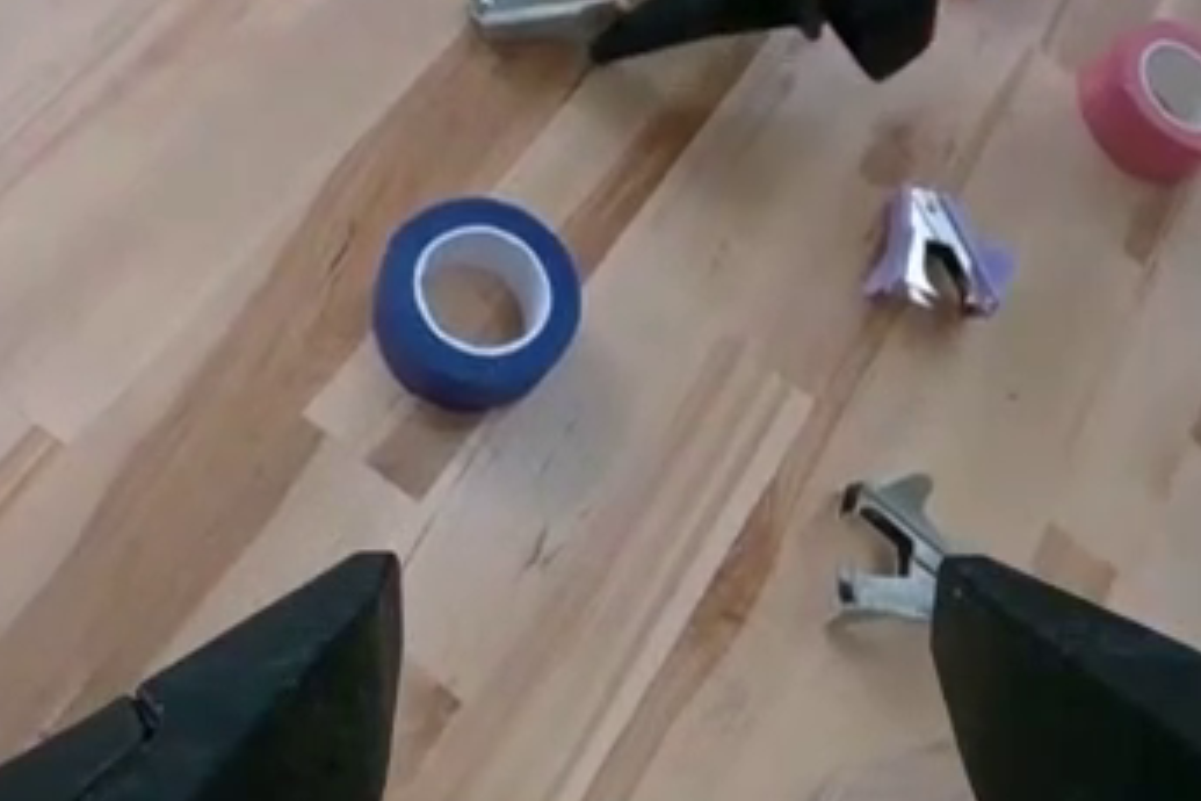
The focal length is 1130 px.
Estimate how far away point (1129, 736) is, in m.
0.073
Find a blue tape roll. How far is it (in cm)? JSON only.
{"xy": [478, 235], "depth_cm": 34.5}
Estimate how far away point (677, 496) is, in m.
0.361
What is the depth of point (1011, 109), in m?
0.458
